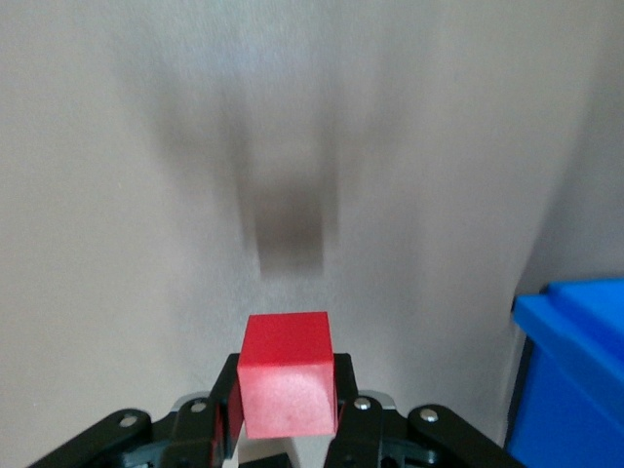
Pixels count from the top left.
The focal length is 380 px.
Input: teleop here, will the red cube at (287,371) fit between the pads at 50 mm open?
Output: Yep
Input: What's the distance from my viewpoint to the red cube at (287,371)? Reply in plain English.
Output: Along the camera's viewing axis, the red cube at (287,371) is 5.3 in out.
